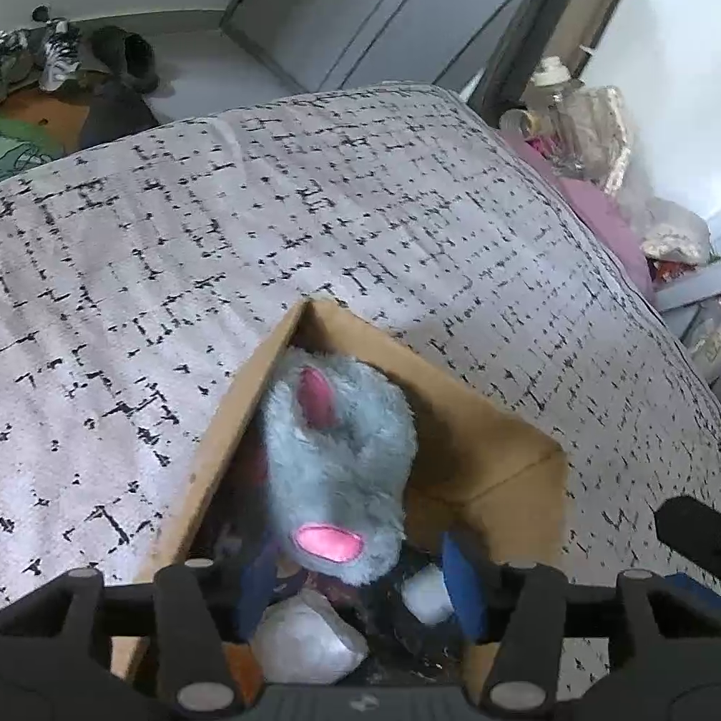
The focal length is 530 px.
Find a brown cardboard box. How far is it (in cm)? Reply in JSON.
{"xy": [488, 471], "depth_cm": 27.8}
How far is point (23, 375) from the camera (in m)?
0.223
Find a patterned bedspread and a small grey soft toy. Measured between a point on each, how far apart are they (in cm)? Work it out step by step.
Patterned bedspread: at (11, 380), depth ≈ 21.9 cm
Small grey soft toy: at (337, 425), depth ≈ 20.7 cm
Gap in the image plane ≈ 16.2 cm
Depth gap = 21.9 − 20.7 = 1.2 cm
Straight-line distance = √(gap in the image plane² + depth gap²) = √(16.2² + 1.2²) = 16.2 cm
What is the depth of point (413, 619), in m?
0.223
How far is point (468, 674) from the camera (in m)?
0.227
